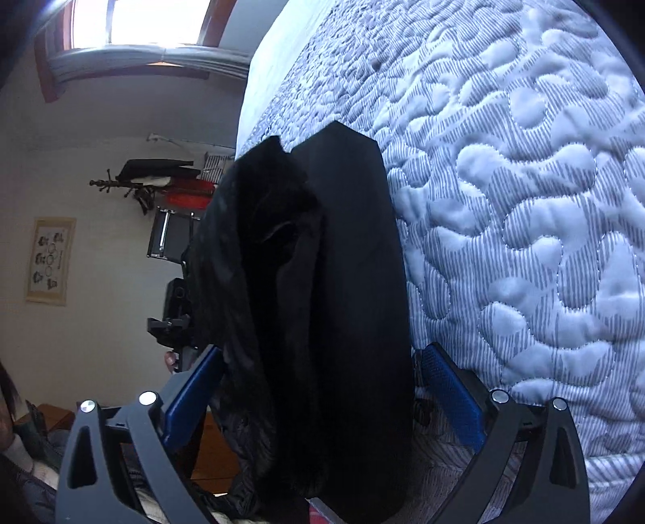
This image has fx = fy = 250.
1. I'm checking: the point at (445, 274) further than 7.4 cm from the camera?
yes
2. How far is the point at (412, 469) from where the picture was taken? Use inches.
3.9 in
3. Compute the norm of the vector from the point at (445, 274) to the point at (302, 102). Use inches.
13.2 in
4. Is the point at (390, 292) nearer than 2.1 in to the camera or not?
no
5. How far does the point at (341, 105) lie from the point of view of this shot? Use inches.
7.2 in
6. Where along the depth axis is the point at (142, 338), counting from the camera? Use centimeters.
182.4 cm
